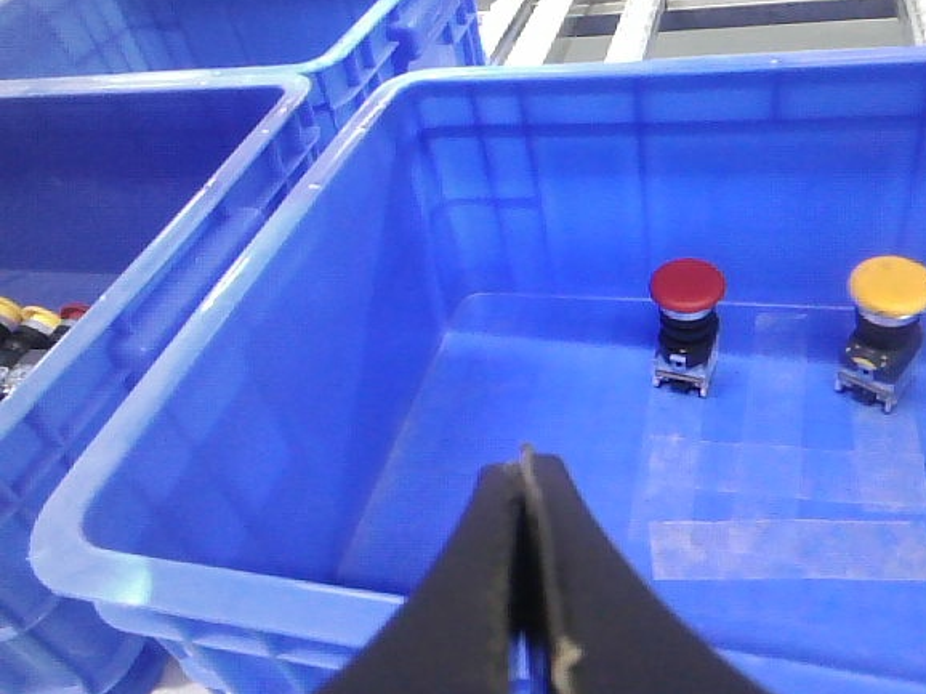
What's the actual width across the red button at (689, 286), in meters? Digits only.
0.037
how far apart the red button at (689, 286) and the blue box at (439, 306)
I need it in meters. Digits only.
0.173
